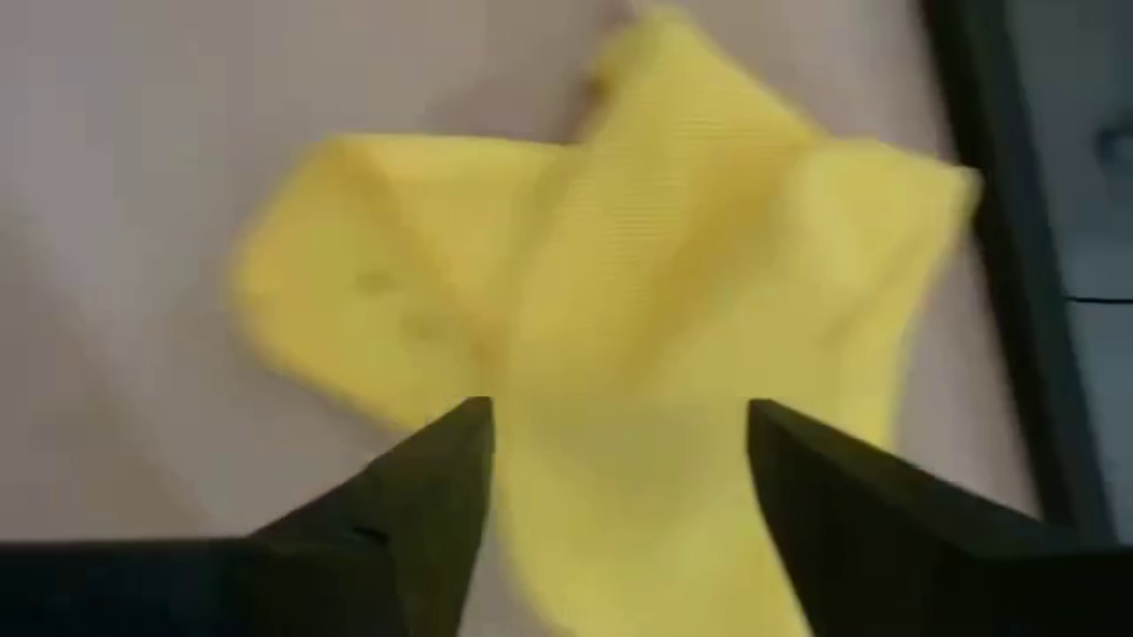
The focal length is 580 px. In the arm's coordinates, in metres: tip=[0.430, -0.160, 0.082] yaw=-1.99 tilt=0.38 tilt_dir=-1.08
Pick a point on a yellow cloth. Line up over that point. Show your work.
Yellow cloth: pixel (602, 303)
Spot straight below the gripper: (554, 368)
Gap right in the picture ≈ 0.014 m
Gap up in the picture ≈ 0.020 m
Picture right, in the arm's axes = (cos(yaw), sin(yaw)) = (cos(-1.99), sin(-1.99)) = (-0.407, -0.913)
Picture up, in the arm's axes = (-sin(yaw), cos(yaw)) = (0.913, -0.407)
Move = gap right × picture right + gap up × picture up = 0.014 × (-0.407, -0.913) + 0.020 × (0.913, -0.407) = (0.013, -0.021) m
Goal = tip + move = (0.430, -0.160) + (0.013, -0.021) = (0.443, -0.181) m
Length of the move = √(0.013² + (-0.021)²) = 0.025 m
Lined up before the move (within 0.02 m)? 0.025 ≥ 0.02, so no
